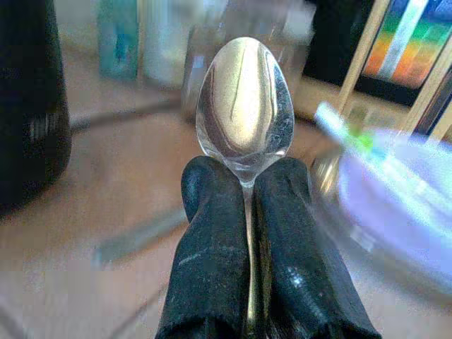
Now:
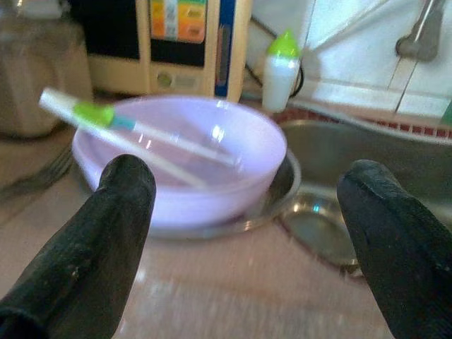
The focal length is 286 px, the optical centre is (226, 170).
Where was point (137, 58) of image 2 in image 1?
[340, 87]
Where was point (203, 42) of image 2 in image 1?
[419, 87]
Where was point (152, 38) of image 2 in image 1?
[361, 74]
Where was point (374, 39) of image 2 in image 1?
out of view
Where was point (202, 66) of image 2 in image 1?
[407, 109]
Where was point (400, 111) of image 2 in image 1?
out of view
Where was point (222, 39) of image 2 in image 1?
[444, 87]
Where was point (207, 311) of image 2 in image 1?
out of view
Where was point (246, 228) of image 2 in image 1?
out of view
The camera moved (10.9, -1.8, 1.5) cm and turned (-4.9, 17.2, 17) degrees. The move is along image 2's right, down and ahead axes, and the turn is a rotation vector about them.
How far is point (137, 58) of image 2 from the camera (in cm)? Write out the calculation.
Match in image 1: (340, 87)
Lens distortion: small
Without the rotation = (340, 87) rotated by (4.9, -17.2, -17) degrees = (221, 49)
Shift in x = 221 - 137 = 84 px
Pixels from centre = 221 - 226 = -5 px
Depth = (focal length × move right - pixels from centre × move ahead) / shift = (286 × 10.9 - (-5) × 1.5) / 84 = (3117.4 - (-7.5)) / 84 = 3124.9 / 84 = 37.2 cm
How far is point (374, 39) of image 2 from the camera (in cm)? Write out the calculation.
Match in image 1: out of view, so can't triangulate
Depth ≈ 47.7 cm
